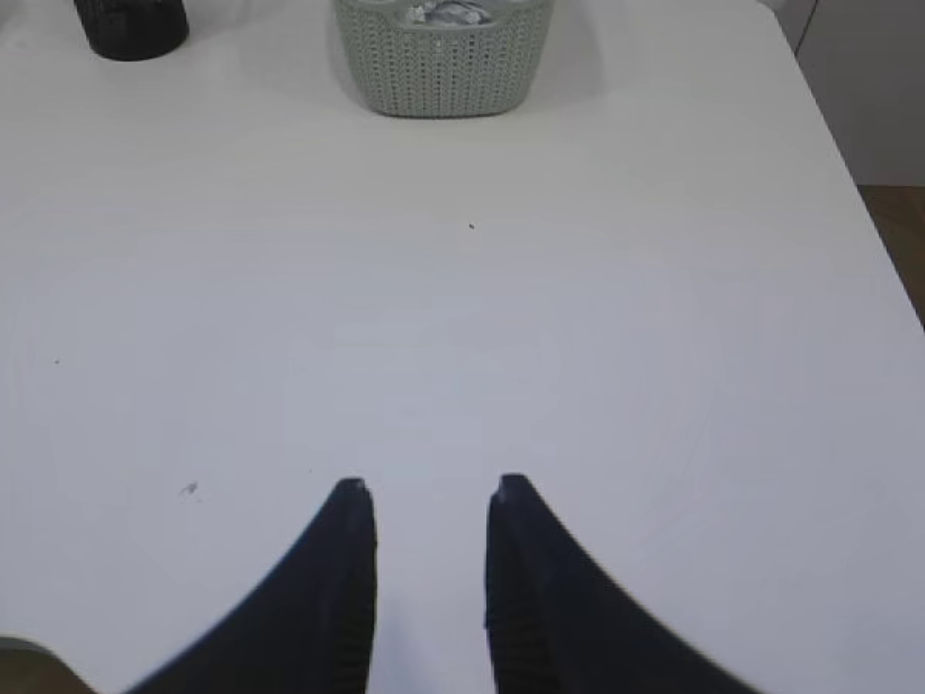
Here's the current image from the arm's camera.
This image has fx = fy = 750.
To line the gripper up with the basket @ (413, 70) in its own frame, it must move 2.7cm up.
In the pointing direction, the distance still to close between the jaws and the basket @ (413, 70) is 44.1cm.
